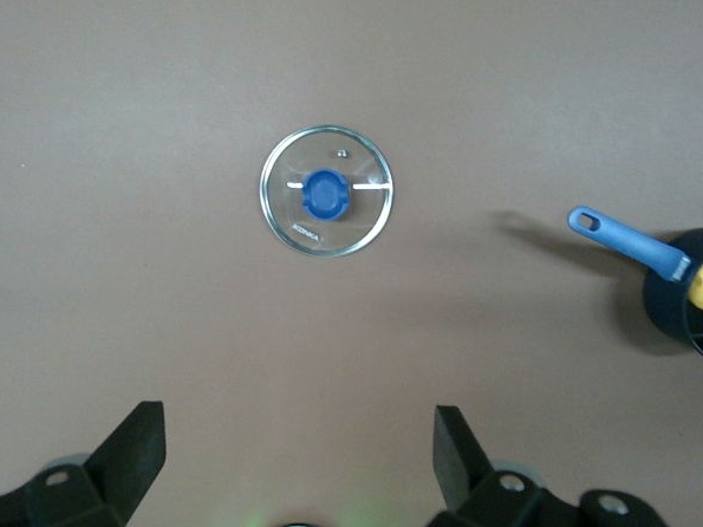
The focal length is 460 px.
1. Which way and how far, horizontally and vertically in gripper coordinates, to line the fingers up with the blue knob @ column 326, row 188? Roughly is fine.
1 centimeter right; 11 centimeters up.
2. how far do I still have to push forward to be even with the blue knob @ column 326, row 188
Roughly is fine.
Approx. 40 centimeters.
